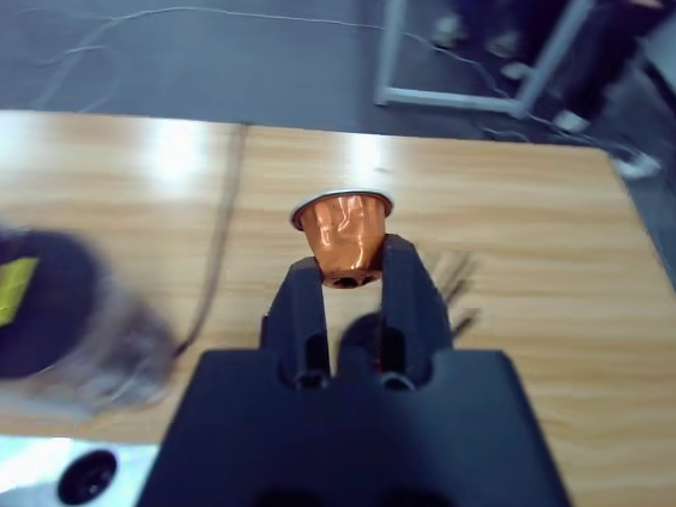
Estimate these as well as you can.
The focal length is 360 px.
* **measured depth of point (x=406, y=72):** 1903 millimetres
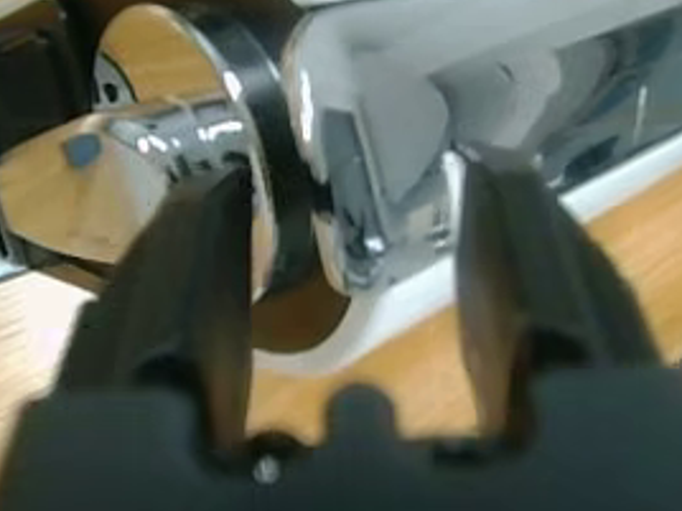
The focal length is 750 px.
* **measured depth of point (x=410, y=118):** 140 millimetres
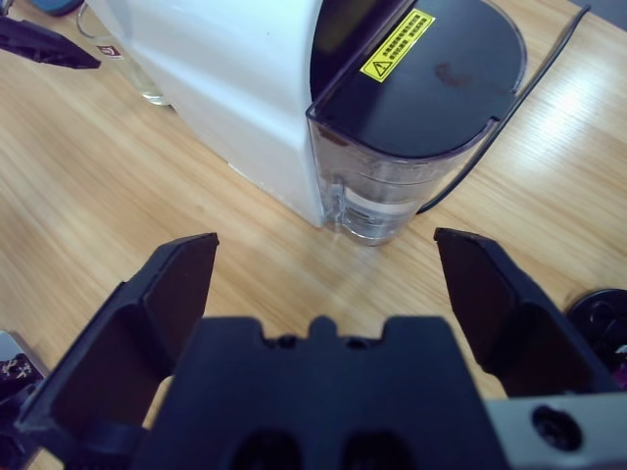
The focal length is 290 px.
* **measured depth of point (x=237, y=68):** 133 millimetres
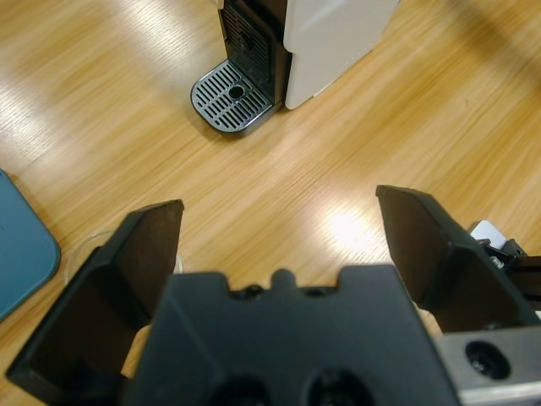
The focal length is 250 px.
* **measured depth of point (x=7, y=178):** 282 millimetres
